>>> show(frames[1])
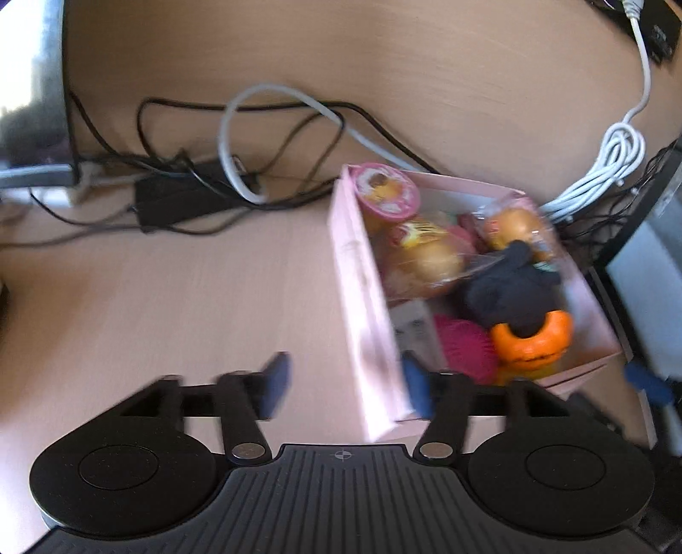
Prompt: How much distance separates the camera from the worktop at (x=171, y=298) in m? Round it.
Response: approximately 0.22m

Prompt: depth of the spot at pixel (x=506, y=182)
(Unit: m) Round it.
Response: approximately 0.33m

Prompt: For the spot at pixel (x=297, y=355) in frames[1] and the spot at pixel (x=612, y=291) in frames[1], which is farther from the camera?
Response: the spot at pixel (x=612, y=291) in frames[1]

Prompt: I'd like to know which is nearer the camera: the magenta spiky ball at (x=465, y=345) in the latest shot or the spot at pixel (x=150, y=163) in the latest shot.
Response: the magenta spiky ball at (x=465, y=345) in the latest shot

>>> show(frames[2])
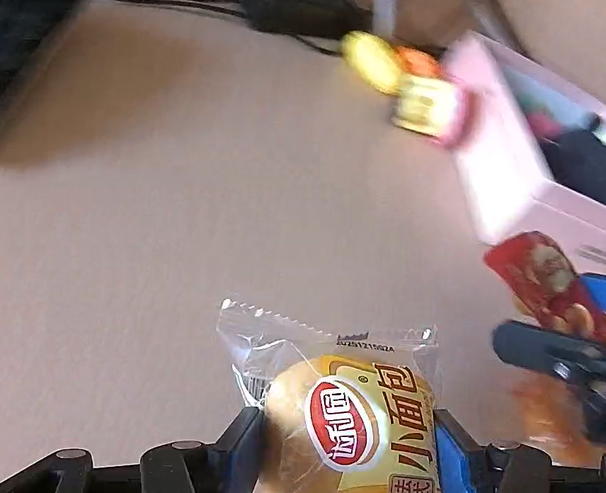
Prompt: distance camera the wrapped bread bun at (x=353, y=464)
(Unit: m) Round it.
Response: approximately 0.12m

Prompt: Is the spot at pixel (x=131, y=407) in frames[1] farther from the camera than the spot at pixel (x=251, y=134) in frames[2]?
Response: no

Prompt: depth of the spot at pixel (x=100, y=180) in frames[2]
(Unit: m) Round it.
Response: approximately 0.27m

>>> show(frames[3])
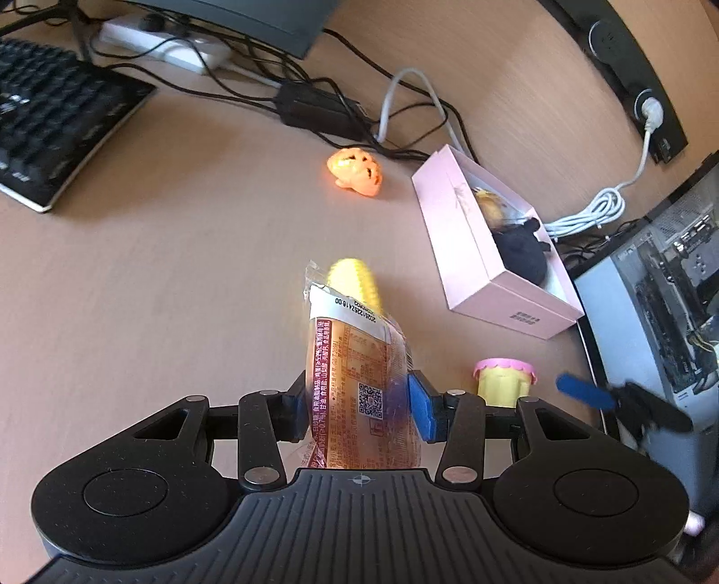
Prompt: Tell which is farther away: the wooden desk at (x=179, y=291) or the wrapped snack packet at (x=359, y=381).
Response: the wooden desk

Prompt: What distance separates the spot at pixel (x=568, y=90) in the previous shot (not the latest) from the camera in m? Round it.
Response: approximately 0.47m

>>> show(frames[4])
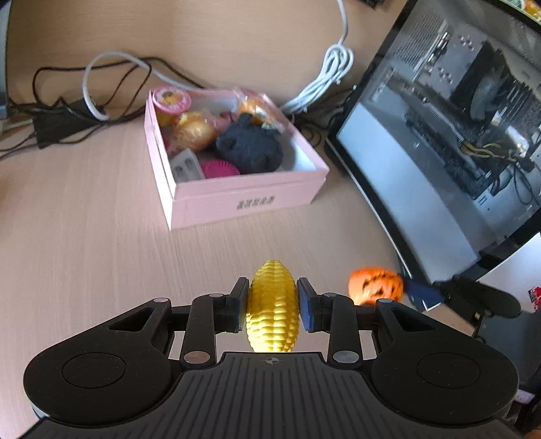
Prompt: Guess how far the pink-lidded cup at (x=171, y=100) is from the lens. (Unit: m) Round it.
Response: approximately 0.29m

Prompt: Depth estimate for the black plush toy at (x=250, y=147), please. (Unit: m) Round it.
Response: approximately 0.30m

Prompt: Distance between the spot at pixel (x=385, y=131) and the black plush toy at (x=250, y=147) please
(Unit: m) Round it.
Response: approximately 0.22m

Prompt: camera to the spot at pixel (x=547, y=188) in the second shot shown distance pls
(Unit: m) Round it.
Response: approximately 0.31m

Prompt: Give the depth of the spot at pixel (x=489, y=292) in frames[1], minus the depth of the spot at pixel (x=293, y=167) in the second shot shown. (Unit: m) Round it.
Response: -0.13m

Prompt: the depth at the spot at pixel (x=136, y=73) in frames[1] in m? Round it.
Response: approximately 0.22m

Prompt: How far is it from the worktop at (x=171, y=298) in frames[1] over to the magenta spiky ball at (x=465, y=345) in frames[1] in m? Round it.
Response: approximately 0.21m

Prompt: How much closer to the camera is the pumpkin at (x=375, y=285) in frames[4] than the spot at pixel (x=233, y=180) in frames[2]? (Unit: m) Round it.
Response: 0.10m

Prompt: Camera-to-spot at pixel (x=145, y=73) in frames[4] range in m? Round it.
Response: approximately 0.32m

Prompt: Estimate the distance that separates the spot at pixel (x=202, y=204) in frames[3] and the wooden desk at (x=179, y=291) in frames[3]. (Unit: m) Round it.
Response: approximately 0.07m

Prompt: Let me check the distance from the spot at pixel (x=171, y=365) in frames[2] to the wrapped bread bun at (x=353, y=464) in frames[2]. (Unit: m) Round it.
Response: approximately 0.12m

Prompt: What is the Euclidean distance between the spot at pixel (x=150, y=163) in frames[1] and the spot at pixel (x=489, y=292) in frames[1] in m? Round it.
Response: approximately 0.33m

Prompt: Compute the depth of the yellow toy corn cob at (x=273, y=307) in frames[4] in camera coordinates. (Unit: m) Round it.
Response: approximately 0.12m

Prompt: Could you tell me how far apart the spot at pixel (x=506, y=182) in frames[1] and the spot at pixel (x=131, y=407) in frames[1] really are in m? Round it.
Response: approximately 0.39m

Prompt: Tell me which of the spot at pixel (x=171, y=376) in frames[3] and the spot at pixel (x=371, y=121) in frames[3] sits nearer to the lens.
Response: the spot at pixel (x=171, y=376) in frames[3]

